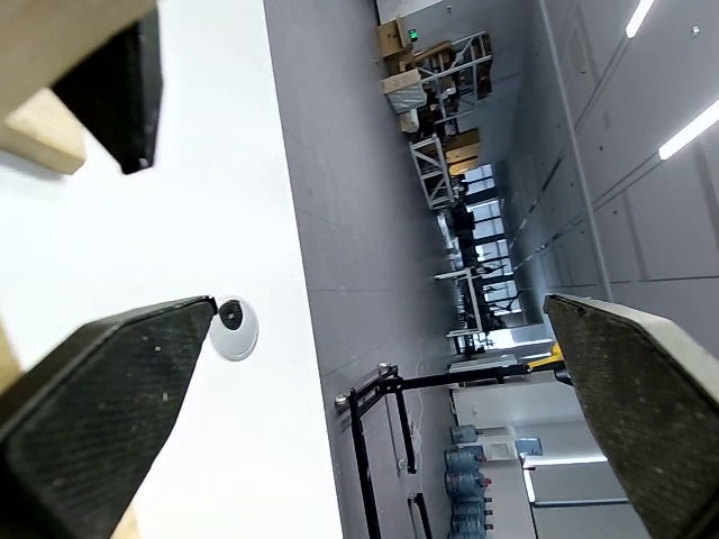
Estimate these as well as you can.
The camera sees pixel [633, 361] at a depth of 0.063m.
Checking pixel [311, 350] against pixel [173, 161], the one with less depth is pixel [173, 161].
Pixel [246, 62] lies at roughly 0.376m from the camera.
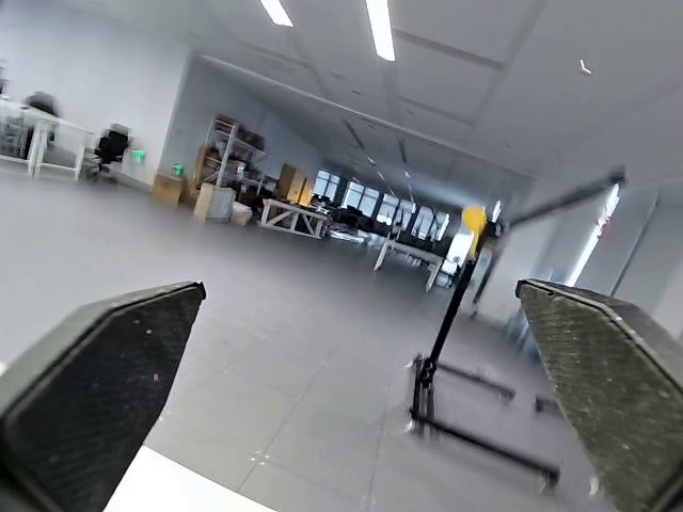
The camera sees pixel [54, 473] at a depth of 0.050m.
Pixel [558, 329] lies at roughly 0.080m from the camera.
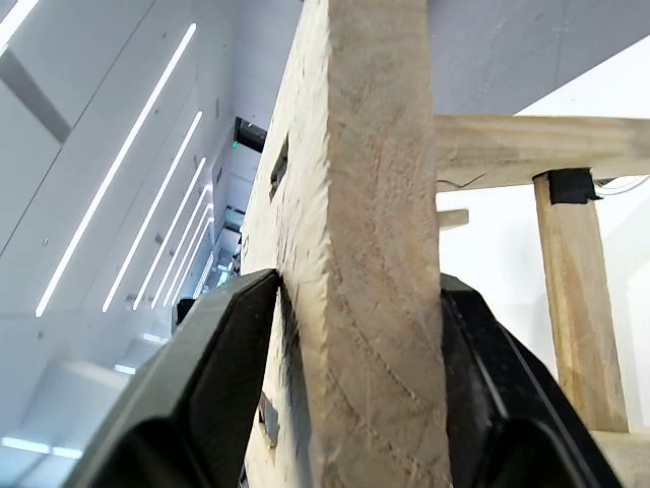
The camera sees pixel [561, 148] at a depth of 0.122m.
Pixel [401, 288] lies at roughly 0.069m from the camera.
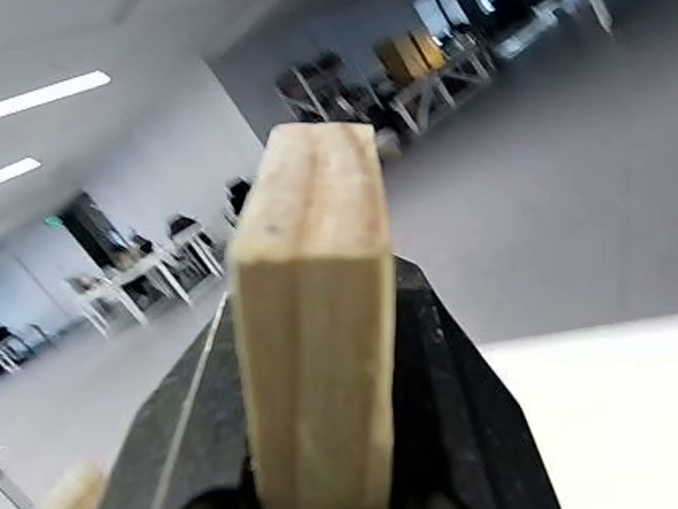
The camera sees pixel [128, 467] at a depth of 0.058m.
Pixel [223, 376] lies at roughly 0.066m from the camera.
